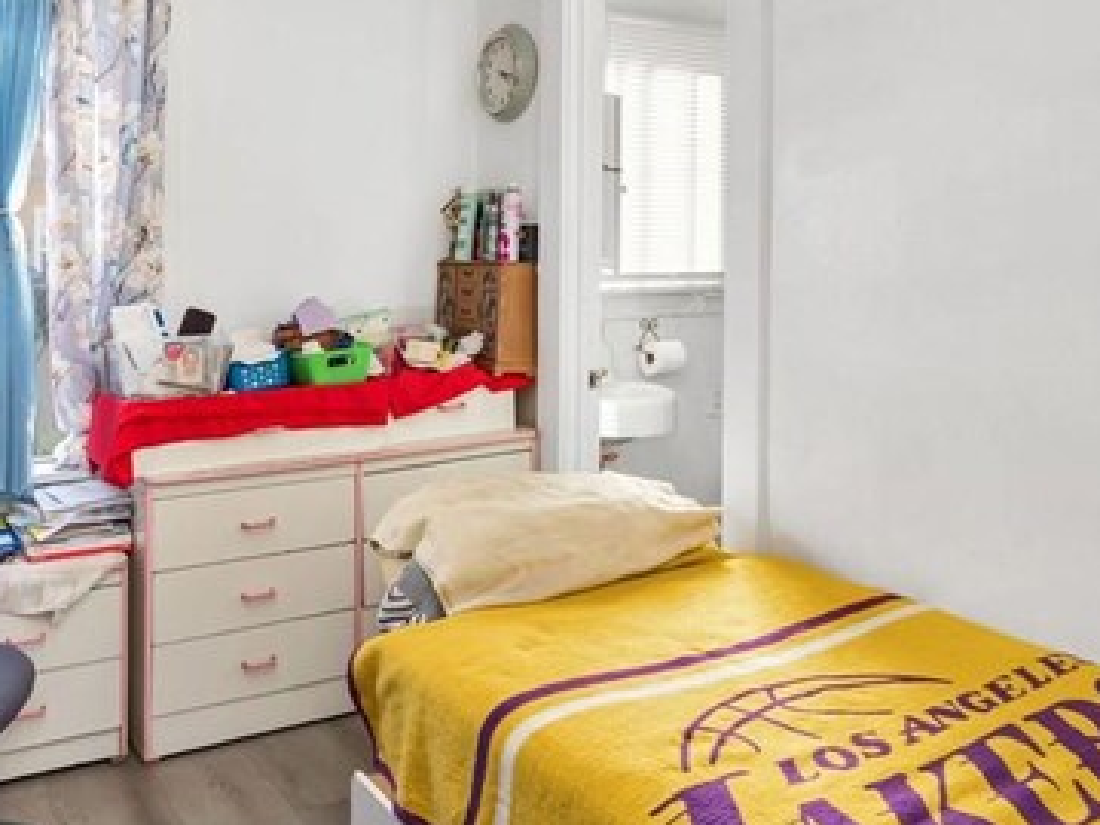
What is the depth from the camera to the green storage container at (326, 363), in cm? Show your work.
Opposite edges: (289, 365), (373, 363)
Real size parallel to the image plane ≈ 25.5 cm
Size in the image = √((373 − 289)² + (365 − 363)²) = 84 px
Focal length ≈ 1120 px
Distance = focal length × real size ÷ size in the image = 1120 × 25.5 ÷ 84 = 340.0 cm
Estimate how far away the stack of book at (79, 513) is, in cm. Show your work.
Opposite edges: (12, 517), (133, 517)
Real size parallel to the image plane ≈ 33.4 cm
Size in the image = 133 − 12 = 121 px
Distance = focal length × real size ÷ size in the image = 1120 × 33.4 ÷ 121 = 309.2 cm
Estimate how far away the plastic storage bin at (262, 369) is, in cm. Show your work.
Opposite edges: (225, 377), (290, 368)
Real size parallel to the image plane ≈ 19.6 cm
Size in the image = √((290 − 225)² + (377 − 368)²) = 66 px
Distance = focal length × real size ÷ size in the image = 1120 × 19.6 ÷ 66 = 332.6 cm
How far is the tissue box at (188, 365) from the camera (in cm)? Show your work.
Opposite edges: (157, 364), (227, 363)
Real size parallel to the image plane ≈ 20.2 cm
Size in the image = √((227 − 157)² + (364 − 363)²) = 70 px
Distance = focal length × real size ÷ size in the image = 1120 × 20.2 ÷ 70 = 323.2 cm
